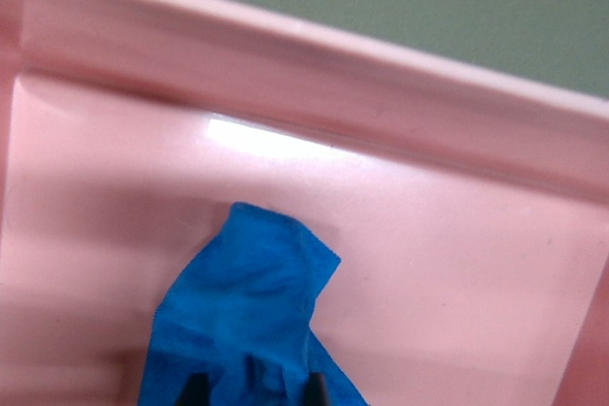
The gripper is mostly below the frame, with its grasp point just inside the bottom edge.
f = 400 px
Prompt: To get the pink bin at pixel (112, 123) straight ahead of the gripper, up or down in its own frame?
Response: Up.

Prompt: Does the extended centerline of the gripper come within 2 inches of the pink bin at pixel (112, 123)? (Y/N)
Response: N.

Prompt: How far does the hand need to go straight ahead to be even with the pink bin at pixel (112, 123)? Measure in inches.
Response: 1.0 inches.

